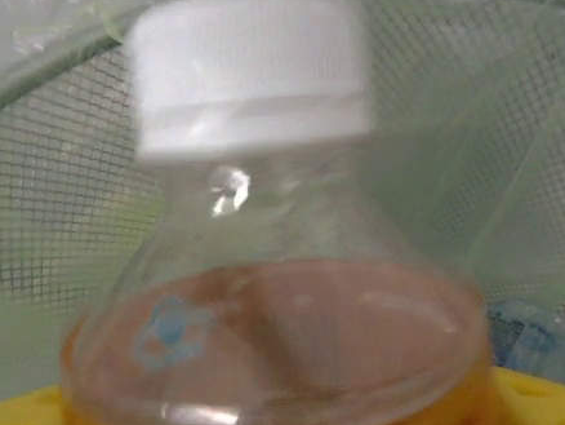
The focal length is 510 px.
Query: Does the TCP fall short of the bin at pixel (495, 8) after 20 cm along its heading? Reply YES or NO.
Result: NO
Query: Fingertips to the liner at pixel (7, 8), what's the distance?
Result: About 11.5 cm from the liner at pixel (7, 8).
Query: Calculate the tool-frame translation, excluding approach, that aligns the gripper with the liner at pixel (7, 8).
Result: Shift 7.2 cm left and 6.2 cm up.
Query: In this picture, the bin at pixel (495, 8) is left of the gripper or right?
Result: I'm going with right.
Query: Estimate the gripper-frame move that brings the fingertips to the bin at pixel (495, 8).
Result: Shift 5.6 cm right, 6.1 cm up and 8.0 cm forward.
